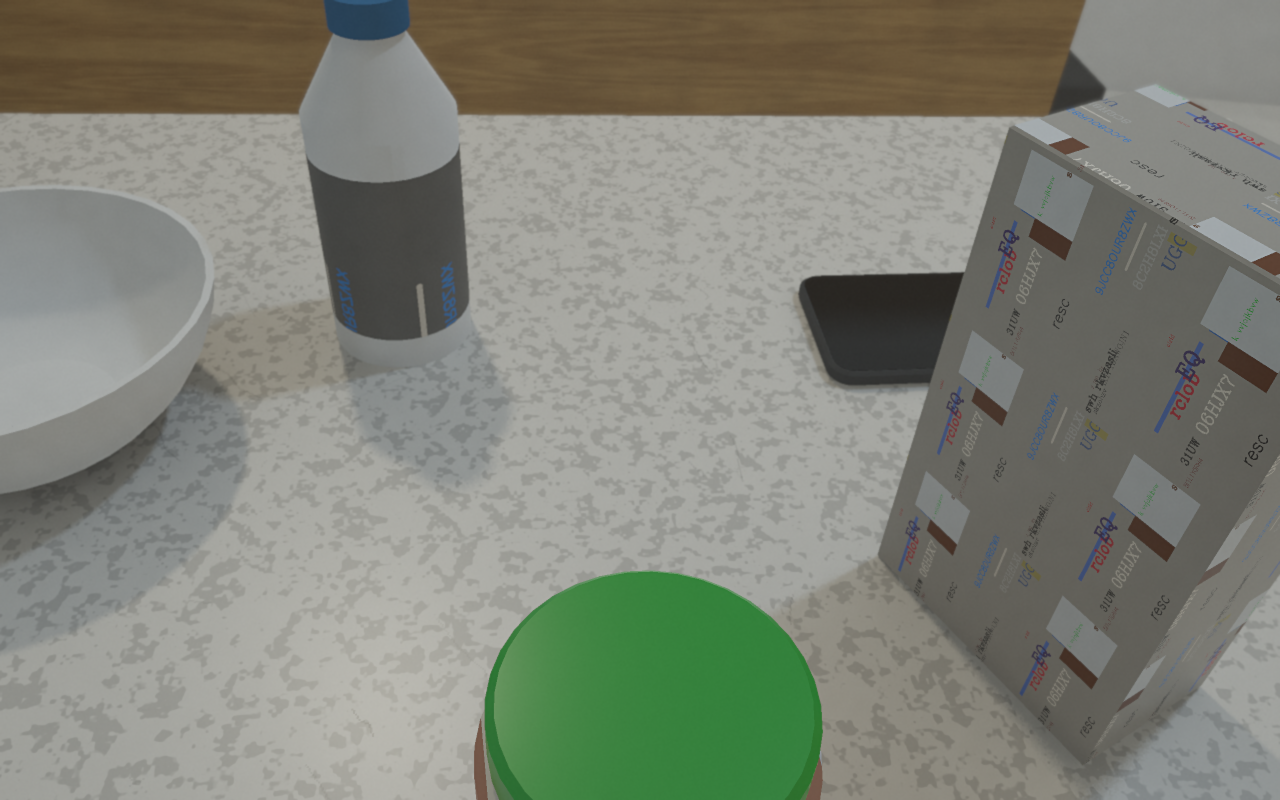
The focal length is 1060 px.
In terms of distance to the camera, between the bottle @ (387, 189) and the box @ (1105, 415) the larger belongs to the bottle.
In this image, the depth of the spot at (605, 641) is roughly 9 in.
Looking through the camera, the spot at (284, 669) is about 14 in away.
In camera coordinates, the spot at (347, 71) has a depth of 15 in.
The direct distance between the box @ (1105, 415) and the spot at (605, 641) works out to 6 in.
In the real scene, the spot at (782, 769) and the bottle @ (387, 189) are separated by 11 in, point to point.
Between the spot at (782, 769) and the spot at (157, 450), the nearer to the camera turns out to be the spot at (782, 769).
